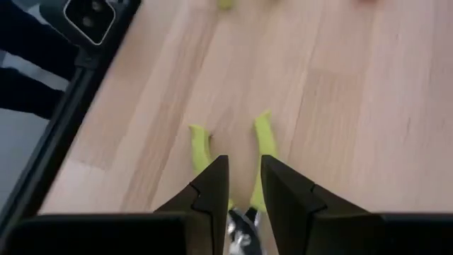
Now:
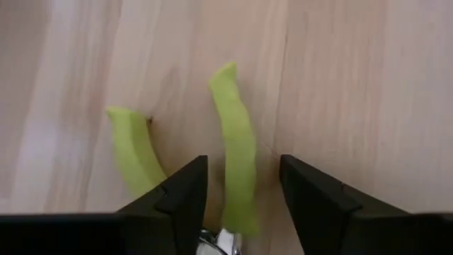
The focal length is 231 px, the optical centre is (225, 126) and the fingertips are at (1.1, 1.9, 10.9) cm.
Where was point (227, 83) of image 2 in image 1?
[264, 121]
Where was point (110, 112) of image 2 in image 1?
[191, 126]
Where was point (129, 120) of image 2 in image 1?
[204, 132]
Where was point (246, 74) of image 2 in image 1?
[275, 118]
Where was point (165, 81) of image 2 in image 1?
[223, 115]
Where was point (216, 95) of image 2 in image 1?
[257, 128]
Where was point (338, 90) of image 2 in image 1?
[329, 135]
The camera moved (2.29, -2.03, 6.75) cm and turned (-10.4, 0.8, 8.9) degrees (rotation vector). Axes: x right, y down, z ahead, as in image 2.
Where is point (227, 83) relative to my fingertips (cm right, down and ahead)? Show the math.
Match in image 1: (264, 121)
Lens distortion: small
Without the rotation = (264, 121) rotated by (10.4, -0.8, -8.9) degrees = (257, 73)
Parallax in x = 257 − 227 = 30 px
Pixels from centre = 257 − 225 = 32 px
Depth = (focal length × move right − pixels from centre × move ahead) ÷ parallax = (231 × 2.29 − 32 × 6.75) ÷ 30 = (528.99 − 216) ÷ 30 = 312.99 ÷ 30 = 10.4 cm
Right of the camera = (x − centre x) × depth ÷ focal length = (227 − 225) × 10.4 ÷ 231 = 0.1 cm
Down from the camera = (y − centre y) × depth ÷ focal length = (83 − 126) × 10.4 ÷ 231 = -1.9 cm
From the fingertips = (right, down, depth) − fingertips = (0.1, -1.9, 10.4) − (1.1, 1.9, 10.9) = (-1.0, -3.8, -0.5) cm
Between the fingers? no
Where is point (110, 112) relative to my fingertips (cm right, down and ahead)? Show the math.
Match in image 1: (191, 126)
Lens distortion: small
Without the rotation = (191, 126) rotated by (10.4, -0.8, -8.9) degrees = (184, 89)
Parallax in x = 184 − 110 = 74 px
Pixels from centre = 184 − 225 = -41 px
Depth = (focal length × move right − pixels from centre × move ahead) ÷ parallax = (231 × 2.29 − (-41) × 6.75) ÷ 74 = (528.99 − (-276.75)) ÷ 74 = 805.74 ÷ 74 = 10.9 cm
Right of the camera = (x − centre x) × depth ÷ focal length = (110 − 225) × 10.9 ÷ 231 = -5.4 cm
Down from the camera = (y − centre y) × depth ÷ focal length = (112 − 126) × 10.9 ÷ 231 = -0.7 cm
From the fingertips = (right, down, depth) − fingertips = (-5.4, -0.7, 10.9) − (1.1, 1.9, 10.9) = (-6.5, -2.6, 0.0) cm
Between the fingers? no
